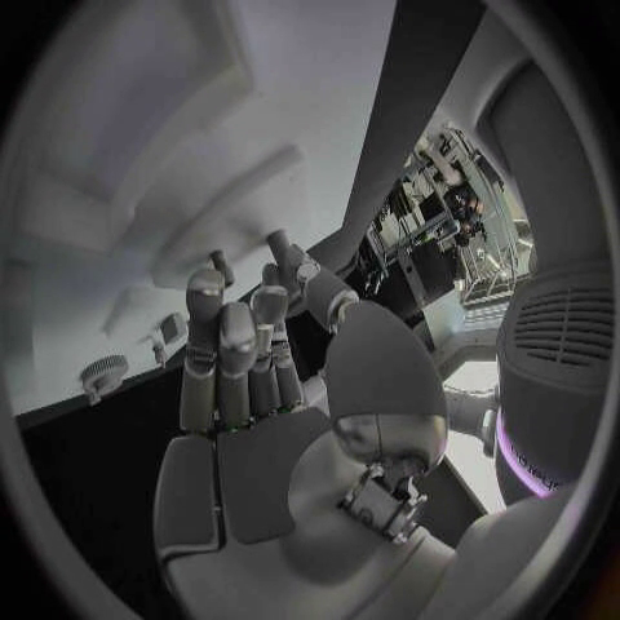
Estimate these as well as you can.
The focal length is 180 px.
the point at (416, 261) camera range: 1.019 m
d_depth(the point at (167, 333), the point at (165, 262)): 0.046 m
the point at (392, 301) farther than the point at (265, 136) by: 1.089 m
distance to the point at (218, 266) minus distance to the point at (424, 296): -0.866 m
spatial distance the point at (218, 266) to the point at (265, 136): 0.069 m
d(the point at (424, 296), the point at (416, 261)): 0.200 m
